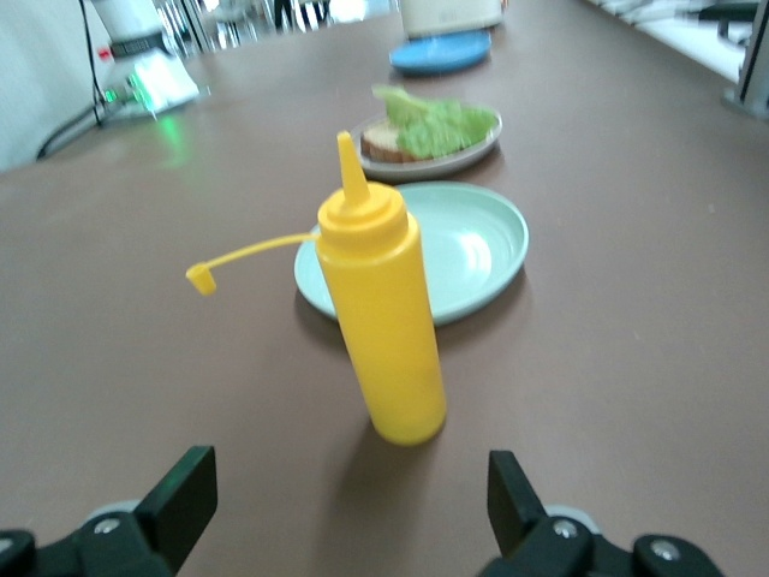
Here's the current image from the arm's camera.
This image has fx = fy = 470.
Q1. How far off is the plate seen at [480, 153] from the hand's fingertips? [centimeters] Digits only.
A1. 43

